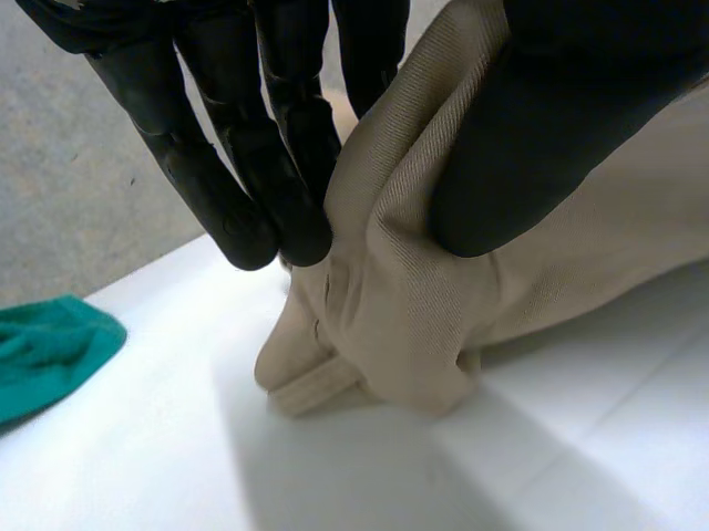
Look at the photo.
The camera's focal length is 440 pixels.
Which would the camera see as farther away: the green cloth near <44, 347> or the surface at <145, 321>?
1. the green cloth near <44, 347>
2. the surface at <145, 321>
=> 2.
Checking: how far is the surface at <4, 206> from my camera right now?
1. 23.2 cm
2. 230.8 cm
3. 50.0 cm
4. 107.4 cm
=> 3.
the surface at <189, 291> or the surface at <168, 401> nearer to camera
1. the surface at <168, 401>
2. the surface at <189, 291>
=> 1.
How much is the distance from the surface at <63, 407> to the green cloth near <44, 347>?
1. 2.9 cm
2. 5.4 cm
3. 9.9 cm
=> 2.
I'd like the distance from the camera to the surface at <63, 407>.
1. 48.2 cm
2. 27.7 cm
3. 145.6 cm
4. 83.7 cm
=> 2.
